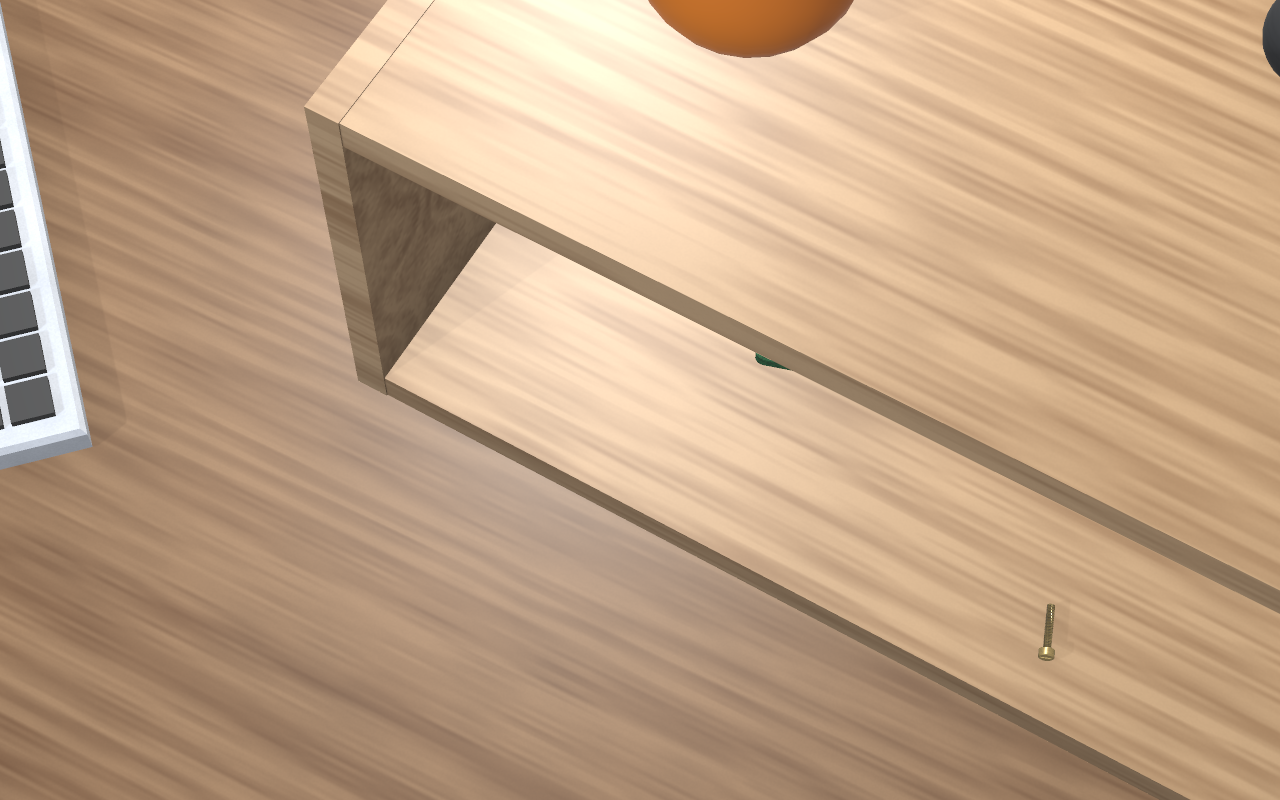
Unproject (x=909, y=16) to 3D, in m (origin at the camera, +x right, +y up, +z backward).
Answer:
(0.086, 0.123, -0.776)

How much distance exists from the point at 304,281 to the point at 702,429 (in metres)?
0.168

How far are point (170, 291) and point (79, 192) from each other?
6.0 centimetres

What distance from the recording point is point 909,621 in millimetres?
854

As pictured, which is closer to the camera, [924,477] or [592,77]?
[592,77]

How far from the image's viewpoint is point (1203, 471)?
0.699m

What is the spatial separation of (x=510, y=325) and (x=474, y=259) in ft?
0.107

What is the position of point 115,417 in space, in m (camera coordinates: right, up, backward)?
(-0.196, -0.007, -0.905)

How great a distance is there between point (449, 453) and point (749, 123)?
8.13 inches

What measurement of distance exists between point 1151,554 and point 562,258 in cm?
24.6

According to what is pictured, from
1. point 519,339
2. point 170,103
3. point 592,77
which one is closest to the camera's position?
point 592,77

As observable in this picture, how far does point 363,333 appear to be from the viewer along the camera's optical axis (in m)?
0.875

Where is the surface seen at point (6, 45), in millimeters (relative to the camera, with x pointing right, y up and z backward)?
(-254, 142, -972)

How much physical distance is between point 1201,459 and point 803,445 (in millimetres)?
212

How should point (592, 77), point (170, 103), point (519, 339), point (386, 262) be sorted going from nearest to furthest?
1. point (592, 77)
2. point (386, 262)
3. point (519, 339)
4. point (170, 103)

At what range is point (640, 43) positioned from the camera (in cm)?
77.1

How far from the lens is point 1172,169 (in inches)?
29.48

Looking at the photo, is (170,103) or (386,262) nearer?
(386,262)

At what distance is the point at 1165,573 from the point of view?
2.832 ft

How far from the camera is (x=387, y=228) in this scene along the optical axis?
0.833m

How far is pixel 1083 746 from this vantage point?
32.84 inches

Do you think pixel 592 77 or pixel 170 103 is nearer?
pixel 592 77

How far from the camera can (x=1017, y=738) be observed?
2.778ft
